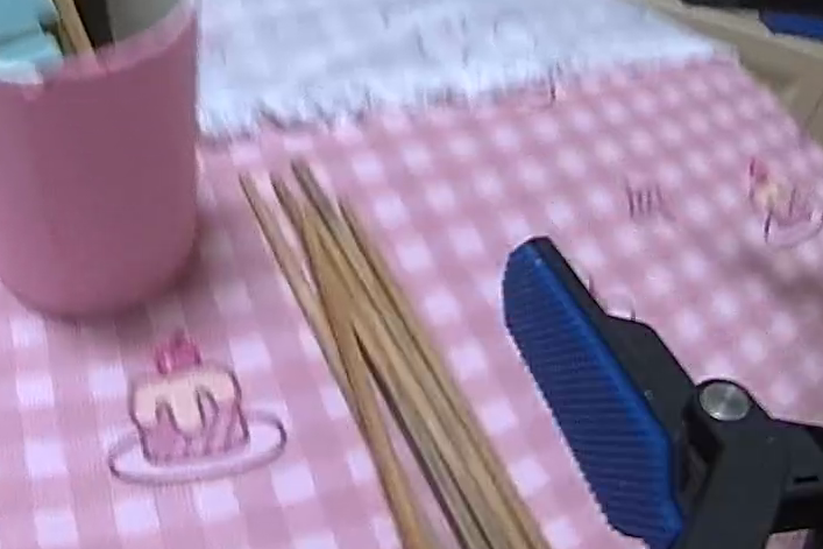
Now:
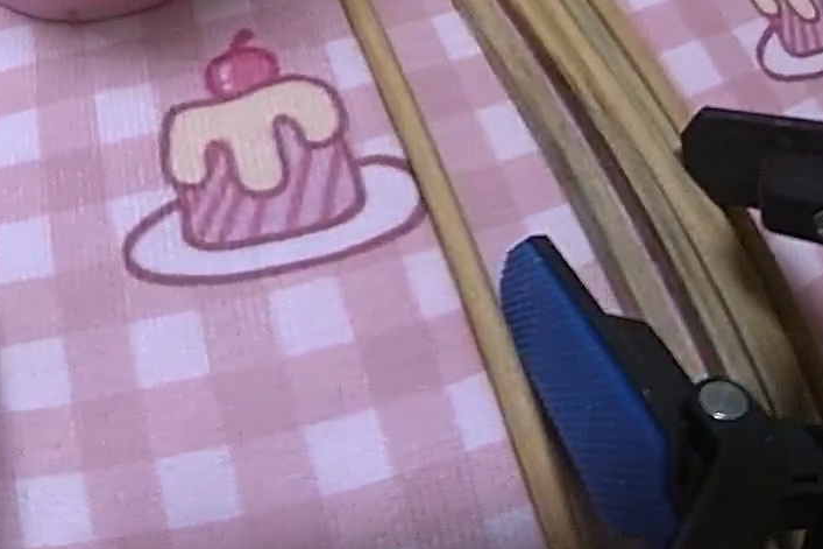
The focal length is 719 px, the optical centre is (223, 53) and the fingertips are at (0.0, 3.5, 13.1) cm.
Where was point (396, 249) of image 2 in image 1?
[267, 467]
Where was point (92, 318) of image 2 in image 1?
[91, 502]
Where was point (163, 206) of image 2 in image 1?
[132, 438]
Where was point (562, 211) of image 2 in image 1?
[363, 450]
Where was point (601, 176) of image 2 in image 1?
[393, 428]
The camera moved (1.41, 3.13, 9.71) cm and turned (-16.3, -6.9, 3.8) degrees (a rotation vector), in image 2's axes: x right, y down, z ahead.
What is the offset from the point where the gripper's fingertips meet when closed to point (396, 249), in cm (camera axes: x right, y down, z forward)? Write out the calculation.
In image 1: (267, 467)
Lens distortion: too large to triangulate
Depth by eye ~ 11.9 cm
Right of the camera ~ 3.0 cm
Down from the camera ~ 3.4 cm
Offset = (right, down, depth) - fingertips = (3.0, 3.4, 11.9) - (0.0, 3.5, 13.1) = (3.0, -0.1, -1.2) cm
Would the fingertips close on that exact spot? maybe
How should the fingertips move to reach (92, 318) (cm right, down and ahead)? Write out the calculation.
In image 1: (91, 502)
Lens distortion: too large to triangulate
Depth by eye ~ 11.7 cm
Right of the camera ~ -2.3 cm
Down from the camera ~ 4.6 cm
Offset = (right, down, depth) - fingertips = (-2.3, 4.6, 11.7) - (0.0, 3.5, 13.1) = (-2.3, 1.1, -1.4) cm
Would the fingertips close on that exact spot? maybe
